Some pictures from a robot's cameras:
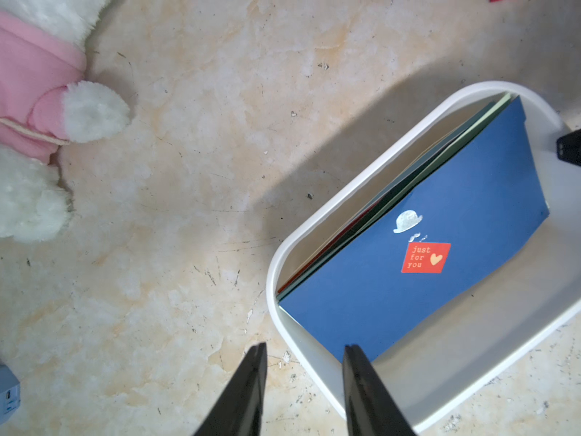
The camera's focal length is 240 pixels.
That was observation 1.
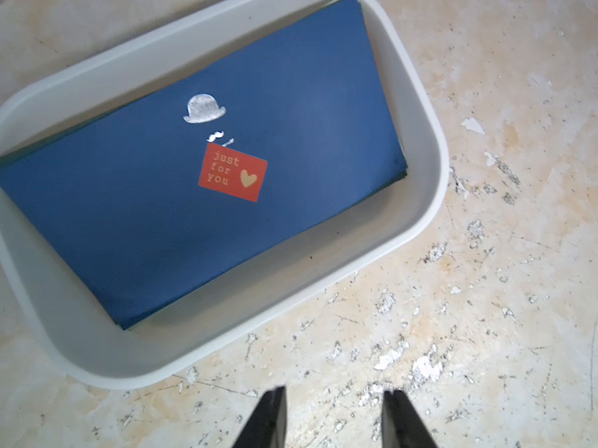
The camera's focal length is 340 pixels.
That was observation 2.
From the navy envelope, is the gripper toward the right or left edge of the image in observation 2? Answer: Right
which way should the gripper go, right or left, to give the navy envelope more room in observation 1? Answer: Left
